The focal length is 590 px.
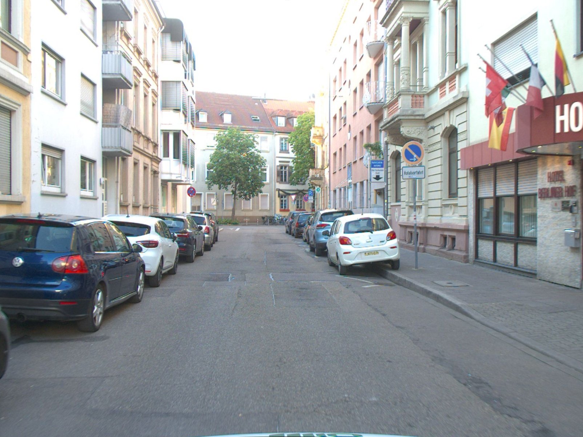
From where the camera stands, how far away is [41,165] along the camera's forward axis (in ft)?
52.7

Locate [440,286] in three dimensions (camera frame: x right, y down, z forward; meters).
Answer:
(2.97, 1.30, 11.80)

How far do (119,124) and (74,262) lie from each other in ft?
53.4

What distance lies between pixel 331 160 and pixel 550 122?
127 feet

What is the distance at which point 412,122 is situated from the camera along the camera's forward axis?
20604mm

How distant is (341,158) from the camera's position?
42790mm

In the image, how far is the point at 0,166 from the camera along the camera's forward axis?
13.5m

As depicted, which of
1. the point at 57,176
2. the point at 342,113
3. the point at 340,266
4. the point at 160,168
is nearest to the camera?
the point at 340,266

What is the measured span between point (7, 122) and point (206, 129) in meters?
62.8

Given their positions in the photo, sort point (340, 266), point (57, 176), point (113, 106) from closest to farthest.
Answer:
point (340, 266) → point (57, 176) → point (113, 106)

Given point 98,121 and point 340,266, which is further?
point 98,121

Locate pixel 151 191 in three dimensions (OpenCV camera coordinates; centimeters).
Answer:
(-772, -144, 3235)

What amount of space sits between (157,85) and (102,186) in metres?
13.4

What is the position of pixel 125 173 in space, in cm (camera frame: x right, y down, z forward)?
(-751, -196, 2656)

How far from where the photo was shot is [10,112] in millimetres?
14340

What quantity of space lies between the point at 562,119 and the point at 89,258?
23.7 ft

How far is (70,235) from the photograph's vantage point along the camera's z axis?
7.49 m

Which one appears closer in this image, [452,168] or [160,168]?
[452,168]

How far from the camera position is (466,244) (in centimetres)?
1683

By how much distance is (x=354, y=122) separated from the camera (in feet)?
119

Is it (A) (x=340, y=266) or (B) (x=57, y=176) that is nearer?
(A) (x=340, y=266)

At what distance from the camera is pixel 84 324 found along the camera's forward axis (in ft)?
25.0

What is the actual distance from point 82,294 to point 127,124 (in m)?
17.2
